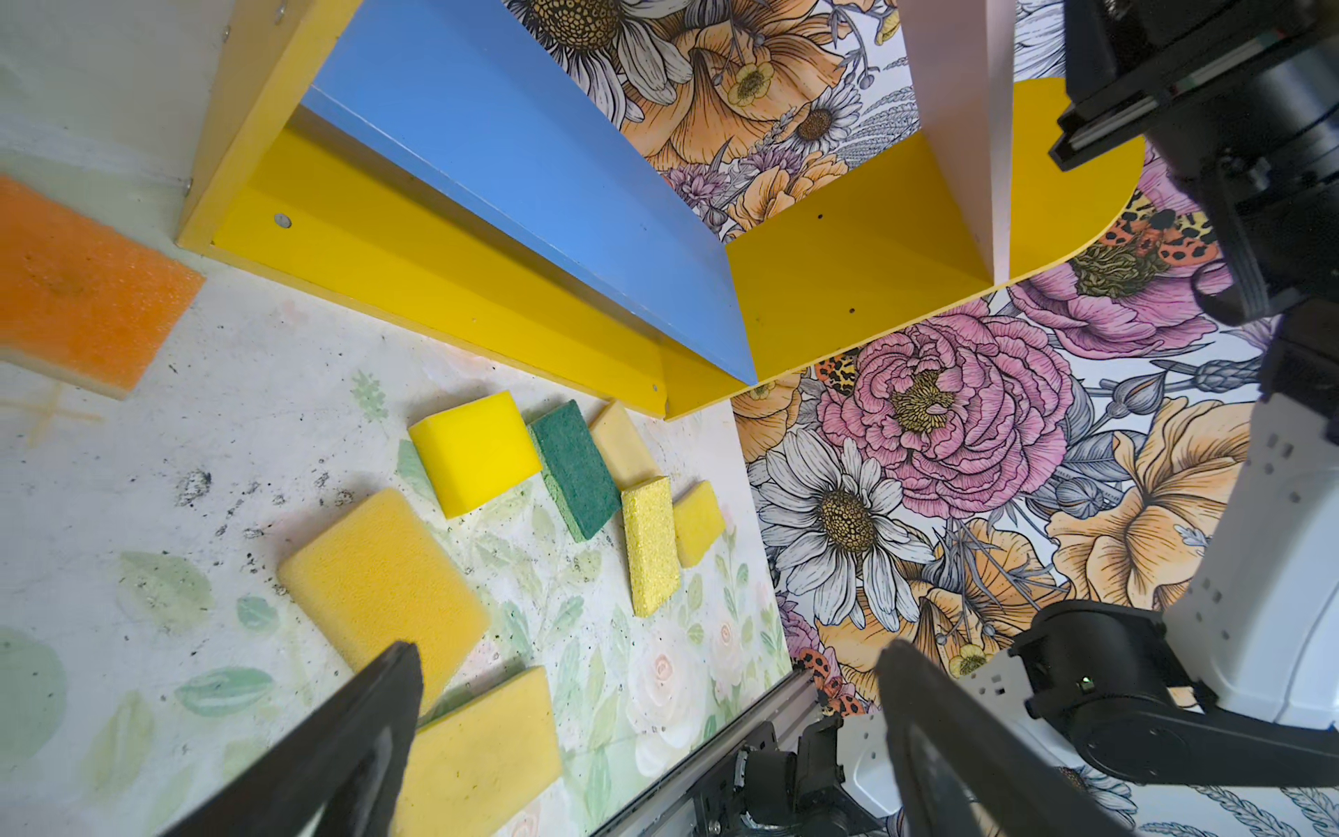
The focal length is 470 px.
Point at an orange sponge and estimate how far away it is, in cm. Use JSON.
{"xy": [95, 294], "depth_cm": 21.8}
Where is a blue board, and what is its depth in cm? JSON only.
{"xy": [439, 82], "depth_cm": 27.2}
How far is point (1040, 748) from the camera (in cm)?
32.7
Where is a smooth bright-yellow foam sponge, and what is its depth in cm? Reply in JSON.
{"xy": [374, 582], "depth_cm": 27.3}
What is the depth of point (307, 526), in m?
0.28
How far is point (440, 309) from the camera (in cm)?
38.9
